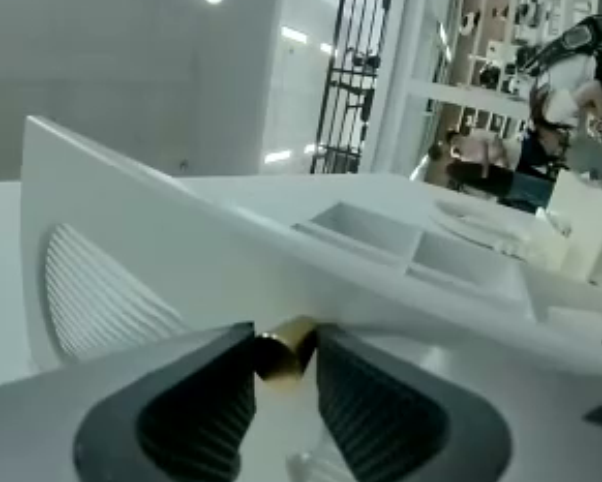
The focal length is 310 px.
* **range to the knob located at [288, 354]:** 0.12 m
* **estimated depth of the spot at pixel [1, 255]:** 0.83 m
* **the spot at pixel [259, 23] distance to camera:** 4.57 m
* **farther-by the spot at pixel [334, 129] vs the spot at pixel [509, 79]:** 1.99 m
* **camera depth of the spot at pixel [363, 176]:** 2.57 m
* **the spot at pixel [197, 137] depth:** 5.60 m
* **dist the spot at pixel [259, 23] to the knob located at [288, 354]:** 5.91 m
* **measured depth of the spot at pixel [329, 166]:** 6.09 m
